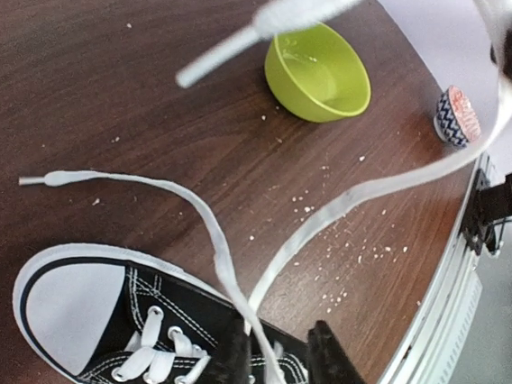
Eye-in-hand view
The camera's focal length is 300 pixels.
- sideways and up-down end effector shift to the yellow-green bowl at pixel x=315, y=73 (mm; positive means right and up): 39, 59
- sideways offset of the shoe at pixel x=109, y=314 from fingertips (mm; count right as positive): -86
- the yellow-green bowl at pixel x=315, y=73 depth along approach from the jaw tips (mm): 267
